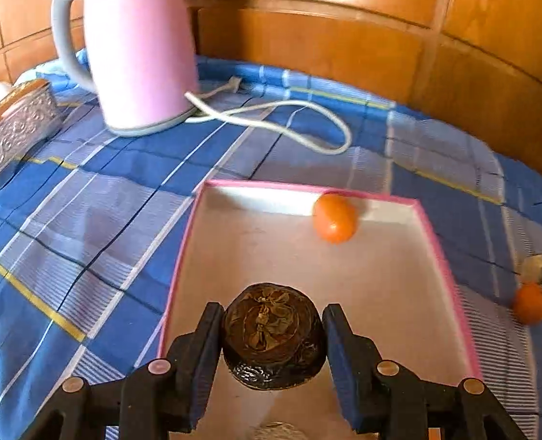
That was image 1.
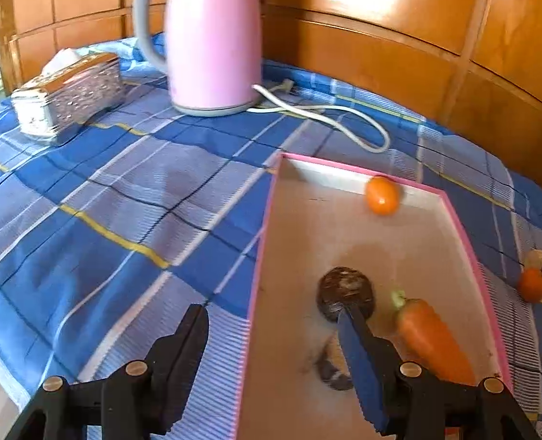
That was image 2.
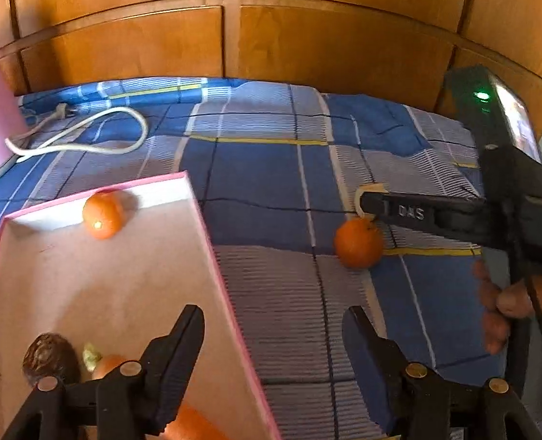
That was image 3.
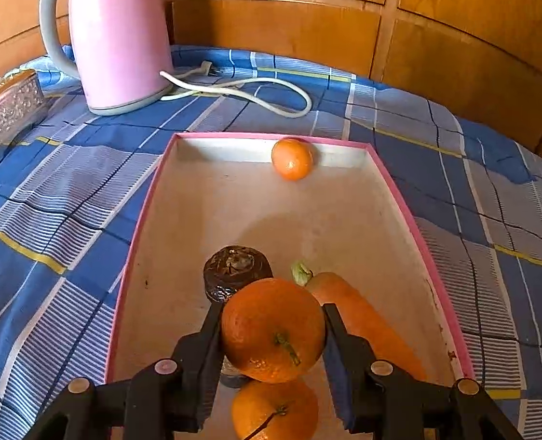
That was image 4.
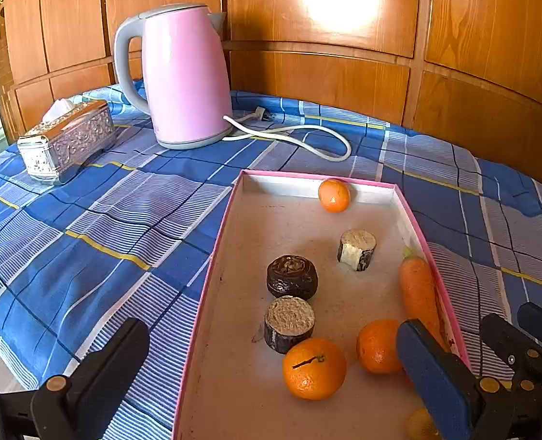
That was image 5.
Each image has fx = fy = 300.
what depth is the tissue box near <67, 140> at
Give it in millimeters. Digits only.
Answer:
408
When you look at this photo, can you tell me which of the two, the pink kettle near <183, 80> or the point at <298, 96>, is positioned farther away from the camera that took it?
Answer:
point at <298, 96>
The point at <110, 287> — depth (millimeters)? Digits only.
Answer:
239
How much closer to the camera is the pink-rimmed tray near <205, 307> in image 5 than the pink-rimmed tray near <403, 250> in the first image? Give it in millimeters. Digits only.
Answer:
35
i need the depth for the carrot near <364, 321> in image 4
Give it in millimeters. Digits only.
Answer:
148
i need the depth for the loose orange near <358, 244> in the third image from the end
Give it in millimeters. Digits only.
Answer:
218
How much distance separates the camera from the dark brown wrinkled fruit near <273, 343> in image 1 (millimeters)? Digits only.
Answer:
98
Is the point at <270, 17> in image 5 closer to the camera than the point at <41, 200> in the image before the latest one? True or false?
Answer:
false
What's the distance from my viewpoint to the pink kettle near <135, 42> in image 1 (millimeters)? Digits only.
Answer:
273
